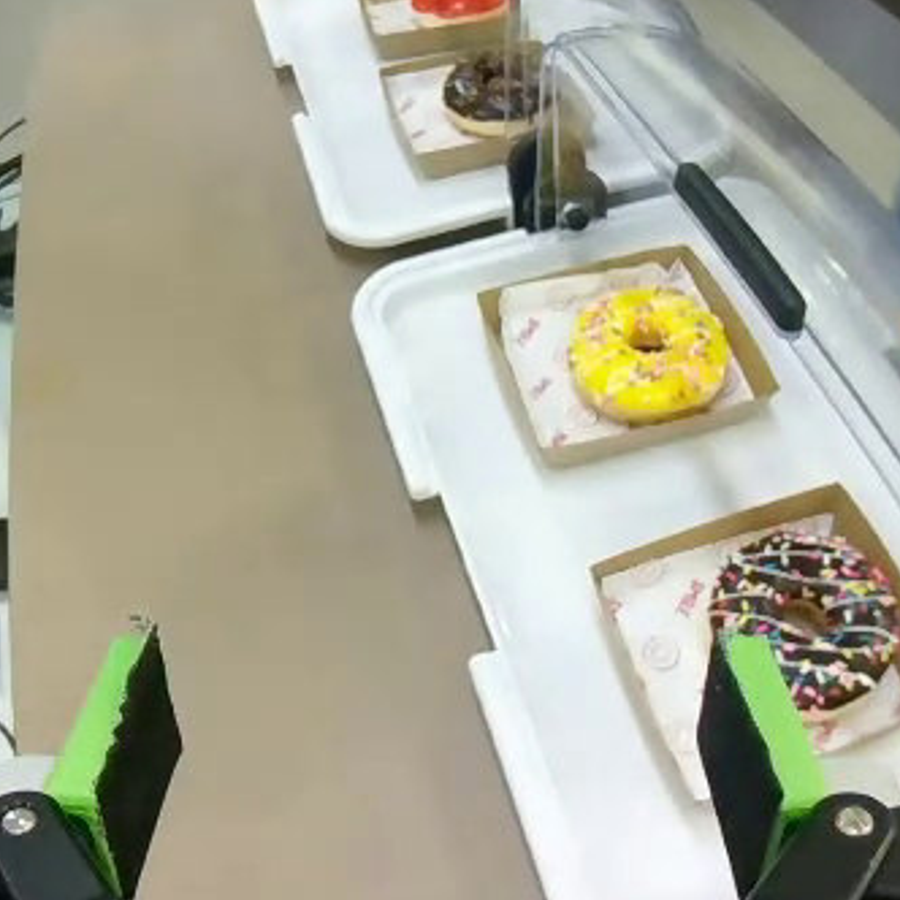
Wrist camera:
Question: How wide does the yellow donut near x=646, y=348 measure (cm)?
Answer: 9.3

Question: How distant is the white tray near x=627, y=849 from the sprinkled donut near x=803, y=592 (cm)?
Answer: 14.6

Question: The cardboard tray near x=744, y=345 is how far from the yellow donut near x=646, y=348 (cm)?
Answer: 6.0

